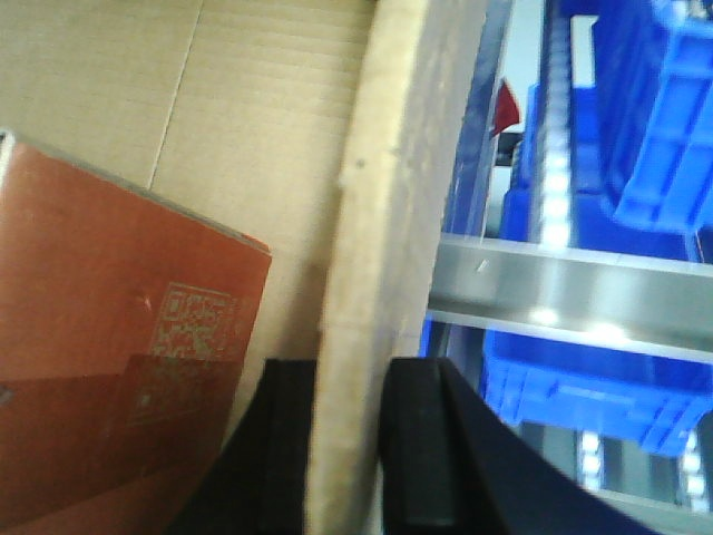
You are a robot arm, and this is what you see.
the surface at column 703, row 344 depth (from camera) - 42 cm
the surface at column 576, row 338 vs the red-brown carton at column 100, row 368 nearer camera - the red-brown carton at column 100, row 368
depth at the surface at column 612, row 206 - 49 cm
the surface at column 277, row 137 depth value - 28 cm
